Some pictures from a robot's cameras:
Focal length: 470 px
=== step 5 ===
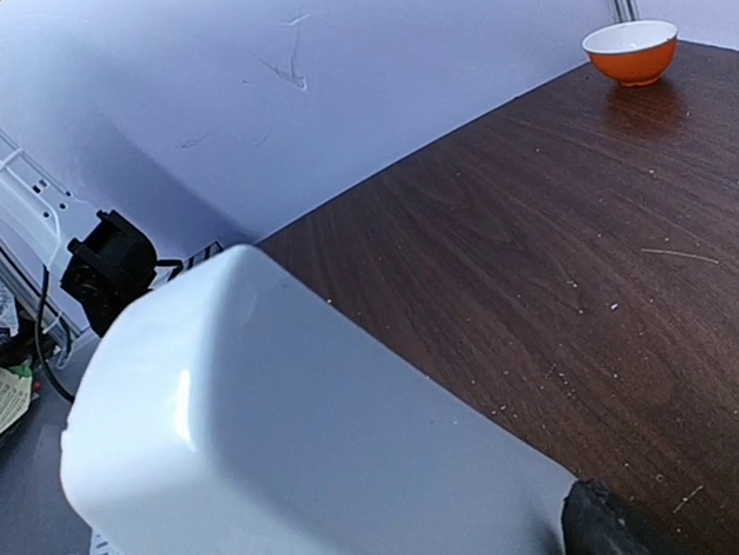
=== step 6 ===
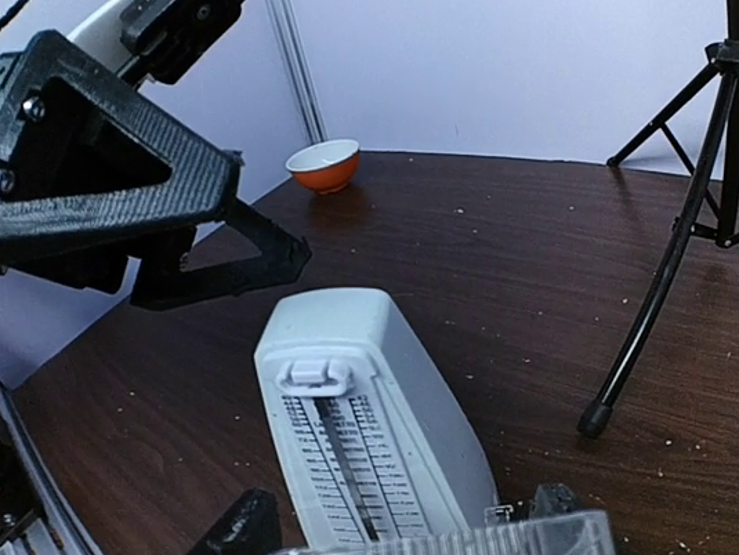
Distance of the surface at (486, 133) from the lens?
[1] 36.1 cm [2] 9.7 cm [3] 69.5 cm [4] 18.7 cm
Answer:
[3] 69.5 cm
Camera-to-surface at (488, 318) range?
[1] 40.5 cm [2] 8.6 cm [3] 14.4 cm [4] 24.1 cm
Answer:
[1] 40.5 cm
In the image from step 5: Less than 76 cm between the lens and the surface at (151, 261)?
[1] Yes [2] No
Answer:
[1] Yes
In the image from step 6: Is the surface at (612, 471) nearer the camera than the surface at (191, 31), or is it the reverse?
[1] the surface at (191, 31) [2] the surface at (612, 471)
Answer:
[1] the surface at (191, 31)
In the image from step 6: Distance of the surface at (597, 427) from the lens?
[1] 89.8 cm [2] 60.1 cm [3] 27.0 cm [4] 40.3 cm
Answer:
[3] 27.0 cm
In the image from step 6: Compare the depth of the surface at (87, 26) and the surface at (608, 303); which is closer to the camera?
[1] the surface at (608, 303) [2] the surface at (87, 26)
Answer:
[2] the surface at (87, 26)
